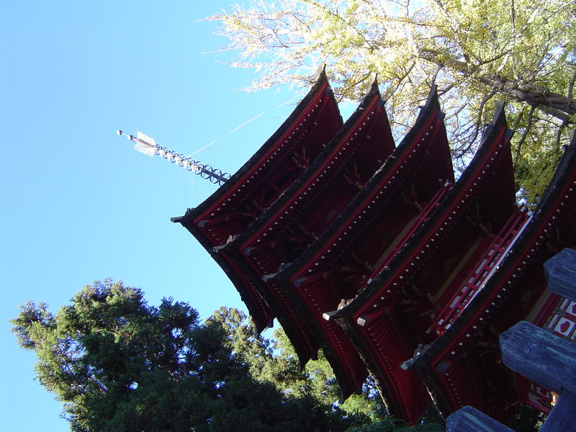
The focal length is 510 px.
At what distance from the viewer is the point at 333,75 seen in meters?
13.6

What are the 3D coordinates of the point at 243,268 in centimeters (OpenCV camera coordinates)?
(-93, 110, 1065)

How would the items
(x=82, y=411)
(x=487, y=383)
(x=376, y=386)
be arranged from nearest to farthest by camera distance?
1. (x=487, y=383)
2. (x=376, y=386)
3. (x=82, y=411)

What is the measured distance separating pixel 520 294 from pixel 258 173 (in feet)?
20.0

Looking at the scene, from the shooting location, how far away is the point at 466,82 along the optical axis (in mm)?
12492

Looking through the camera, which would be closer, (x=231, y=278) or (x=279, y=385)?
(x=231, y=278)

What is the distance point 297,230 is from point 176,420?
20.4ft

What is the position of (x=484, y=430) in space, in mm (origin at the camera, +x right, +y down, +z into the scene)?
(1392, 1525, 3594)

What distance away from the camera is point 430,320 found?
9.00 metres

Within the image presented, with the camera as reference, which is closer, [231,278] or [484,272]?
[484,272]

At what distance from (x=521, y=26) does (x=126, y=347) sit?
47.3 ft

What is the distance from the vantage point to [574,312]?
6.79 m

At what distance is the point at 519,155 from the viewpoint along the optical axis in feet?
43.0

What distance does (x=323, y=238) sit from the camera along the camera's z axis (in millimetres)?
9172

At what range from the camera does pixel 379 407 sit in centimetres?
1645

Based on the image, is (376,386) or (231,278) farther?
(231,278)

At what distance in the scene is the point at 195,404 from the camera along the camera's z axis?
13.6 metres

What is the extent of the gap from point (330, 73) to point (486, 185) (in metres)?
6.26

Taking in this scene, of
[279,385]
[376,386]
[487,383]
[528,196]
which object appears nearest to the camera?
[487,383]

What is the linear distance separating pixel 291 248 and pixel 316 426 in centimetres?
682

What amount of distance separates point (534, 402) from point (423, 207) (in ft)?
13.8

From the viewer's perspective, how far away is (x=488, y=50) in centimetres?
1137

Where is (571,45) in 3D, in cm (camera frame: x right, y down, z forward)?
(599, -360, 1070)
